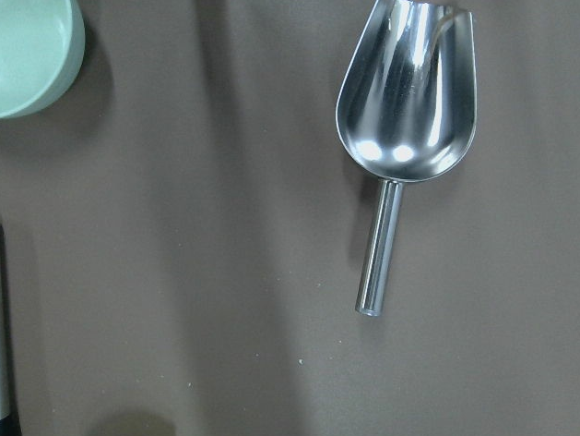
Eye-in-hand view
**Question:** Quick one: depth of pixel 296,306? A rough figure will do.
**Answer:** 35 centimetres

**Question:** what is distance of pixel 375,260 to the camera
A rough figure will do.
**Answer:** 29 centimetres

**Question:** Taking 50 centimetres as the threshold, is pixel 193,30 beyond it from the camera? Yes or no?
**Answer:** No

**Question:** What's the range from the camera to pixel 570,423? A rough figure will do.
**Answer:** 34 centimetres

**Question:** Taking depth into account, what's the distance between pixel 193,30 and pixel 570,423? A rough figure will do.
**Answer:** 44 centimetres

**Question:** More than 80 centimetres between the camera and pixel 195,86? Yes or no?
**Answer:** No

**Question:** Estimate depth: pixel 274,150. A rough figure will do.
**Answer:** 35 centimetres

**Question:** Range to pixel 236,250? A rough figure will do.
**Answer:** 35 centimetres

